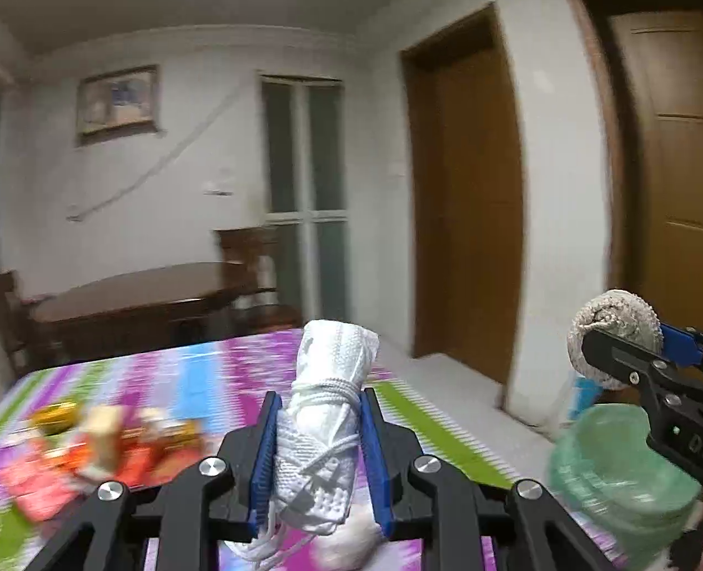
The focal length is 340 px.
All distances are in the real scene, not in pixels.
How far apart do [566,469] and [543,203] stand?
1.296 m

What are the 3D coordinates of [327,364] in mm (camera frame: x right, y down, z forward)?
(-8, 27, 115)

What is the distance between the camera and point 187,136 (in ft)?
6.494

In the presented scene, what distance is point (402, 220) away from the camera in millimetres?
2304

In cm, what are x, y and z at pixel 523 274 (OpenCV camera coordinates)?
(80.6, -6.7, 145.6)

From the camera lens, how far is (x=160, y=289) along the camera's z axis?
1.293 meters

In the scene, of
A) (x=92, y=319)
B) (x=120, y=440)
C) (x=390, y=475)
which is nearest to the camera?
(x=390, y=475)

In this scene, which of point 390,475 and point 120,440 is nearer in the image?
point 390,475

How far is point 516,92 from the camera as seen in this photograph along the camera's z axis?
50.91 inches

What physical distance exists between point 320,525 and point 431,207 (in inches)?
88.73

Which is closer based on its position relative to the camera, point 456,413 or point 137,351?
point 137,351

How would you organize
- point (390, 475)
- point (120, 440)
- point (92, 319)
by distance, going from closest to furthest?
point (390, 475), point (120, 440), point (92, 319)

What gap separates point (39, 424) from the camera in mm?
298

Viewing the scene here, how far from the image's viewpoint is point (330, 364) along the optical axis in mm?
116

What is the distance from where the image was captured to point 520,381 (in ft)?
4.902

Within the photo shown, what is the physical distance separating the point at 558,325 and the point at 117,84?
2.965m

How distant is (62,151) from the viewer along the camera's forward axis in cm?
155.8

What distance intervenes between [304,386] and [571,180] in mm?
1484

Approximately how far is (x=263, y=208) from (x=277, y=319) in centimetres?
81.4

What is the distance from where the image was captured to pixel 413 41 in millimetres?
1838

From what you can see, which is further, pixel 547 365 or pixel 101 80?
pixel 101 80

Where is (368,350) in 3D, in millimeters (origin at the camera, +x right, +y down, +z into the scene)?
(7, 24, 127)

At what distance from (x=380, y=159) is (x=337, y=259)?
2.805 feet
